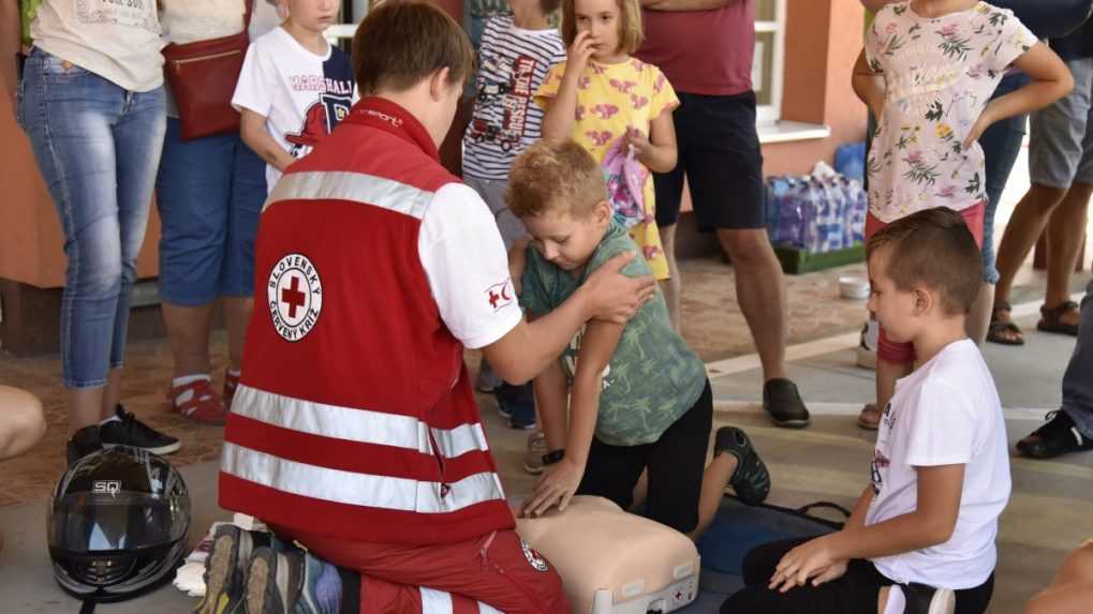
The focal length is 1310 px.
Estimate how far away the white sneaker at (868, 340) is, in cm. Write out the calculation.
Opposite edges: (870, 317), (864, 368)
Physical span parallel to the image plane ~ 19.3 cm
Apparent span = sqrt((870 - 864)**2 + (368 - 317)**2) = 51 px
Depth = focal length * physical span / apparent span = 1310 * 19.3 / 51 = 495.7 cm
